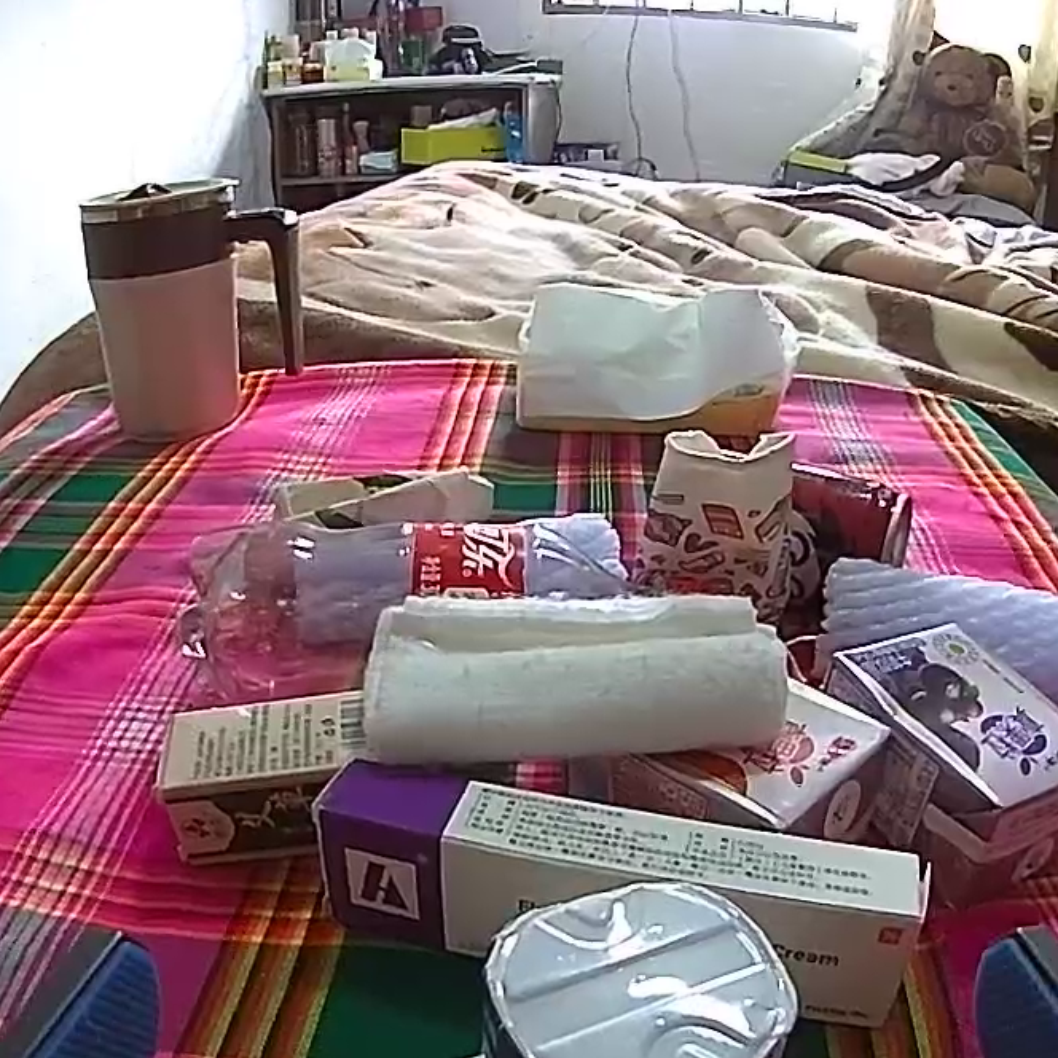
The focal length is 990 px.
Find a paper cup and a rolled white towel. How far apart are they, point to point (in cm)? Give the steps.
Paper cup: at (722, 512), depth ≈ 29.4 cm
Rolled white towel: at (580, 681), depth ≈ 22.9 cm
Gap across the image ≈ 6.6 cm
Depth gap = 29.4 - 22.9 = 6.5 cm
Total distance = √(gap across the image² + depth gap²) = √(6.6² + 6.5²) = 9.3 cm
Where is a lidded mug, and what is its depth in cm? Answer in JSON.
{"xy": [174, 305], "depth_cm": 45.6}
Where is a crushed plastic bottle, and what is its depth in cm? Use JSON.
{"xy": [356, 577], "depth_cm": 26.9}
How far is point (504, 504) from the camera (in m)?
0.427
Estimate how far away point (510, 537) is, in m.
0.274
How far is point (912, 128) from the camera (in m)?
2.242
